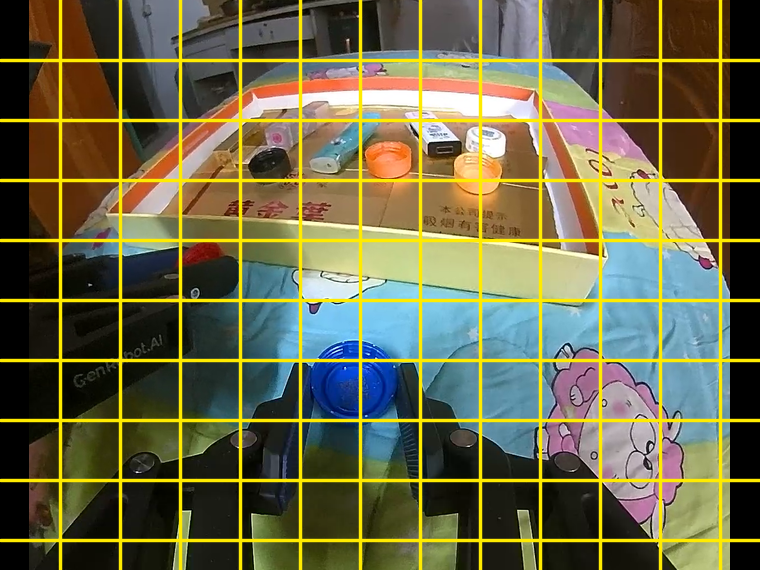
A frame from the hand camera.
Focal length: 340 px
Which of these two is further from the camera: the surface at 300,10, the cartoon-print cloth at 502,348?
the surface at 300,10
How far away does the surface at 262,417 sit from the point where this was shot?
~84 mm
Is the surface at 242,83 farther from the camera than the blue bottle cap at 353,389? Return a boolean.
true
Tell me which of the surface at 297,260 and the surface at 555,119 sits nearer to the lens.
the surface at 297,260
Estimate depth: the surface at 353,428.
~121 mm
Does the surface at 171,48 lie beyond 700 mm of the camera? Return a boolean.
true
